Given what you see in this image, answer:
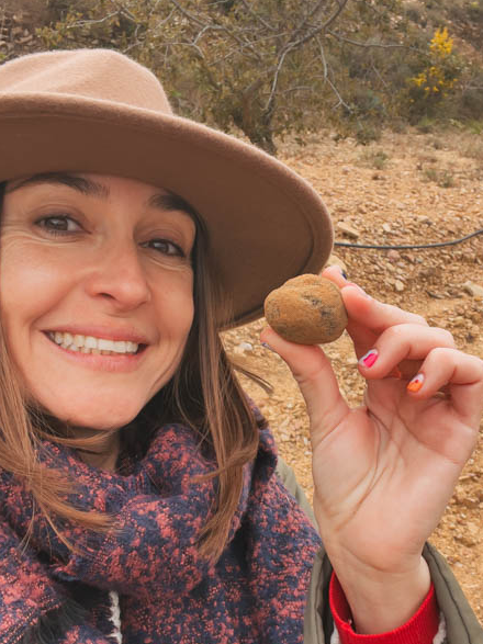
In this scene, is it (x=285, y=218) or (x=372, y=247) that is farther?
(x=372, y=247)

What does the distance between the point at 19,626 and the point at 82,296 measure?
547 mm

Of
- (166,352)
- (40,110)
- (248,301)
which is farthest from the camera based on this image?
(248,301)

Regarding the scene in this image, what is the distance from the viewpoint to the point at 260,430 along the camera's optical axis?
1495mm

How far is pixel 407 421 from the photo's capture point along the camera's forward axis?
48.3 inches

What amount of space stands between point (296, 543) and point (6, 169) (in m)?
0.90

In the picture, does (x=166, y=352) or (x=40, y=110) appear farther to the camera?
(x=166, y=352)

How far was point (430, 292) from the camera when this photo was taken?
5.64 meters

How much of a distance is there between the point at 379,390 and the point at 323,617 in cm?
44

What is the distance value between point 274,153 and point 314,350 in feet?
23.1

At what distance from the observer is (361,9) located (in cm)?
679

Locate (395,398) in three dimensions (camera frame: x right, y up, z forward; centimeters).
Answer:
(30, -15, 127)

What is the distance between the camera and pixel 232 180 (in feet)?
4.29

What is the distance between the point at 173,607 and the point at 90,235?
70 centimetres

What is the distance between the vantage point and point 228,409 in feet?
4.81

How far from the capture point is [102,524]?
108cm

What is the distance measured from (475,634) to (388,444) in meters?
0.36

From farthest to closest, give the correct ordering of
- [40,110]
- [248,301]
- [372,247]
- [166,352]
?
1. [372,247]
2. [248,301]
3. [166,352]
4. [40,110]

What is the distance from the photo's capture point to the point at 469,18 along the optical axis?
20.3 m

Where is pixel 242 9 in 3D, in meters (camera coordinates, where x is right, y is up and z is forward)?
(0.02, 3.14, 7.06)

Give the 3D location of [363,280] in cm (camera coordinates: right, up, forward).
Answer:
(101, 33, 546)

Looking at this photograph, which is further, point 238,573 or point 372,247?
point 372,247

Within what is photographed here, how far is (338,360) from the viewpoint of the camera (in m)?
4.58
